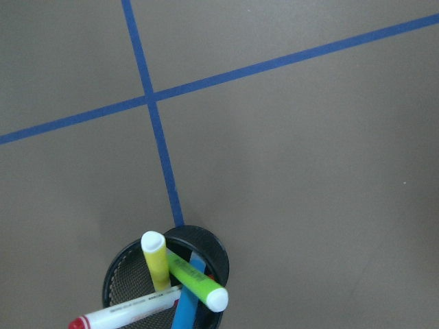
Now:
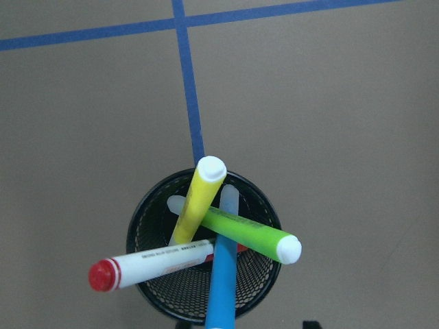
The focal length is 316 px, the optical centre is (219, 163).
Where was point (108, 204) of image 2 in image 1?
[105, 259]
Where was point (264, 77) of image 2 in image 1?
[225, 136]
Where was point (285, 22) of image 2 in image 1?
[239, 85]
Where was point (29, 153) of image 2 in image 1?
[41, 222]
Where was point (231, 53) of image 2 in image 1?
[195, 119]
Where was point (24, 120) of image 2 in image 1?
[35, 195]
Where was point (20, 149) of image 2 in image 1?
[34, 219]
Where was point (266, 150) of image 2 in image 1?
[233, 200]
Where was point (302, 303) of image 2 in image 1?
out of view
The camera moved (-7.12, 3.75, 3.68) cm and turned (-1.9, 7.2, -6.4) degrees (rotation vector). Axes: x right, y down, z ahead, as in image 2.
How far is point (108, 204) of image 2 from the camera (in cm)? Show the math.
Match in image 1: (105, 259)
Lens distortion: small
Corrected for the turn = (105, 259) rotated by (1.9, -7.2, 6.4) degrees = (49, 237)
Shift in x = 49 - 108 = -59 px
Pixels from centre = 49 - 219 = -170 px
Depth = (focal length * move right - pixels from centre * move ahead) / shift = (316 * (-7.12) - (-170) * 3.68) / (-59) = (-2249.92 - (-625.6)) / (-59) = -1624.32 / (-59) = 27.5 cm
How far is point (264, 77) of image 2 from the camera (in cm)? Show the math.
Match in image 1: (225, 136)
Lens distortion: small
Corrected for the turn = (225, 136) rotated by (1.9, -7.2, 6.4) degrees = (189, 124)
Shift in x = 189 - 264 = -75 px
Pixels from centre = 189 - 219 = -30 px
Depth = (focal length * move right - pixels from centre * move ahead) / shift = (316 * (-7.12) - (-30) * 3.68) / (-75) = (-2249.92 - (-110.4)) / (-75) = -2139.52 / (-75) = 28.5 cm
